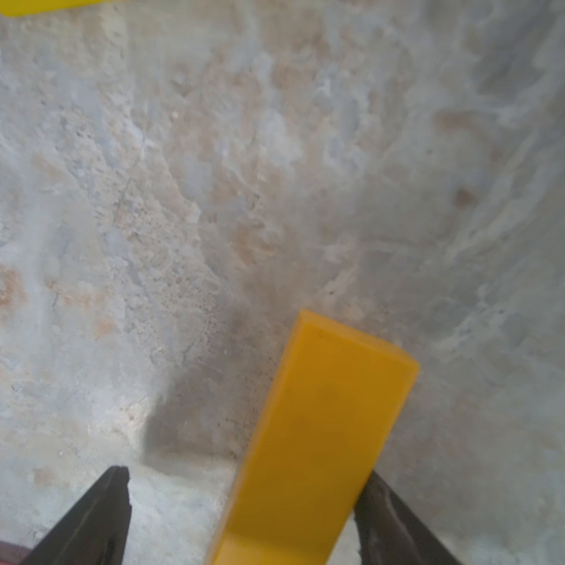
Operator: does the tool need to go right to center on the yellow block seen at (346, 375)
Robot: yes
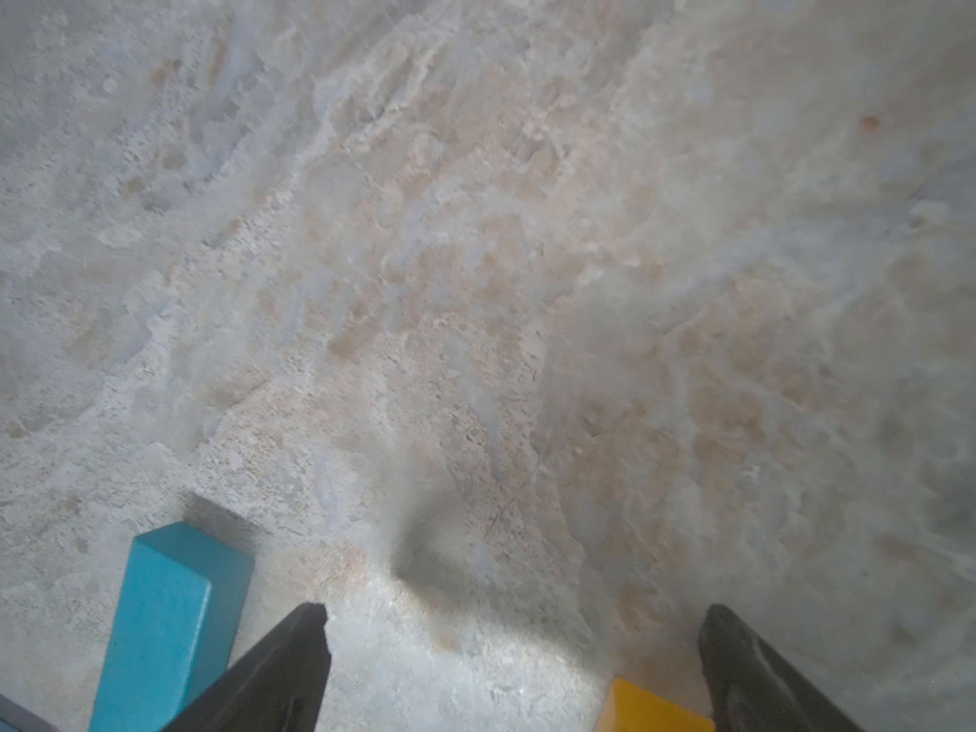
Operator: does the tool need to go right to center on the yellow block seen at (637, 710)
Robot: yes
